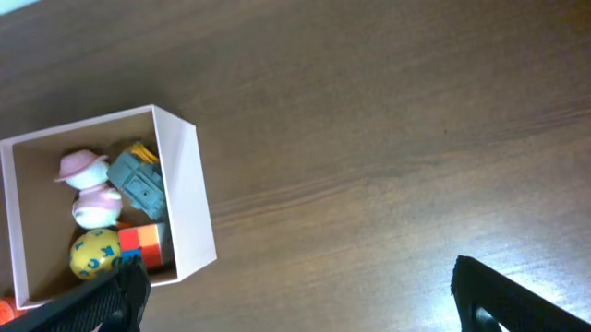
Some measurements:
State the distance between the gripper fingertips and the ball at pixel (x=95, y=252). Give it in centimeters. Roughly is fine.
36 centimeters.
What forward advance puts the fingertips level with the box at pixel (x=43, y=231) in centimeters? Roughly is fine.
22 centimeters.
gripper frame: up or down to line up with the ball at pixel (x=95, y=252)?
Down.
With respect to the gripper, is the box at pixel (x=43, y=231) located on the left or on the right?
Left.
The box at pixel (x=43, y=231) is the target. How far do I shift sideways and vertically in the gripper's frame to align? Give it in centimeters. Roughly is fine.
Left 30 centimeters, down 15 centimeters.
